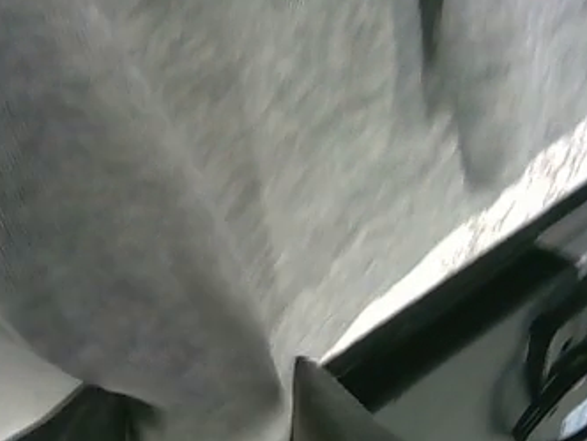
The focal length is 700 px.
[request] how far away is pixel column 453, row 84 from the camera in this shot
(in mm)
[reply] 169 mm
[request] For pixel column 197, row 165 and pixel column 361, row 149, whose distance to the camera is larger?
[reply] pixel column 361, row 149
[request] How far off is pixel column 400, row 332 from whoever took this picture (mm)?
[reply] 218 mm
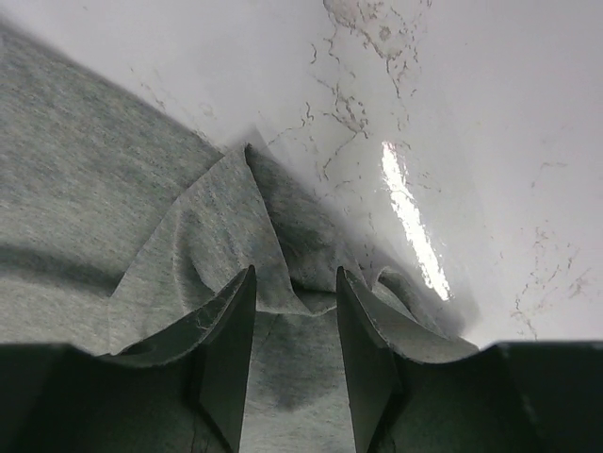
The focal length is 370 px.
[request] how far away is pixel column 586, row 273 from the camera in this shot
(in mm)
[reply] 170 mm
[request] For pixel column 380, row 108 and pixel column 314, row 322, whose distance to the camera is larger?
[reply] pixel column 314, row 322
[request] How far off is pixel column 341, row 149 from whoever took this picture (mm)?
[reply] 159 mm
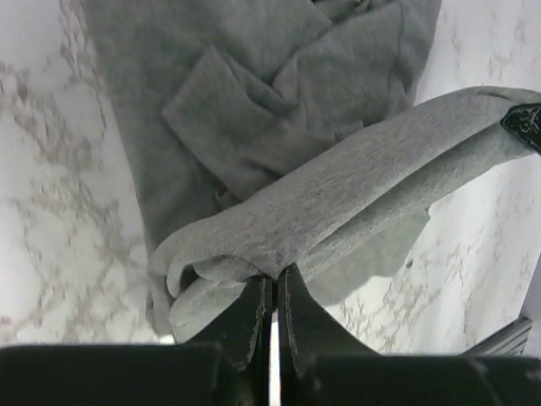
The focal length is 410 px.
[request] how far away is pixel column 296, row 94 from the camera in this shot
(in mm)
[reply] 282 mm
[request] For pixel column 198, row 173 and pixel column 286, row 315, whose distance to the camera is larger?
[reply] pixel column 198, row 173
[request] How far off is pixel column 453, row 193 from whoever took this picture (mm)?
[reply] 463 mm
